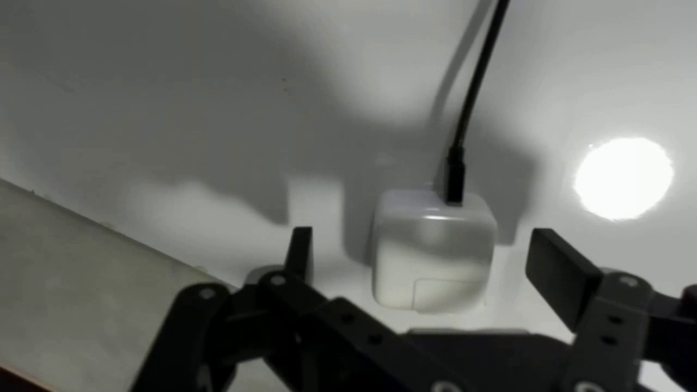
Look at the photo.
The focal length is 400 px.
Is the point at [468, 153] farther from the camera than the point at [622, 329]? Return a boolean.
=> True
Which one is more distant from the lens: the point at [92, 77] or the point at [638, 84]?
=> The point at [92, 77] is more distant.
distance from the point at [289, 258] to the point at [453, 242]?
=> The distance is about 6.4 centimetres.
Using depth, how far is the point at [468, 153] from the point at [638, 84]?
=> approx 6.5 centimetres
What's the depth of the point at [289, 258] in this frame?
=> Looks like 13.1 centimetres.
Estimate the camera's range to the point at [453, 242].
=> 15.4 centimetres.
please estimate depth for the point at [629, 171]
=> It's about 16.1 centimetres away.
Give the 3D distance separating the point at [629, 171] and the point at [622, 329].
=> Roughly 9.8 centimetres.
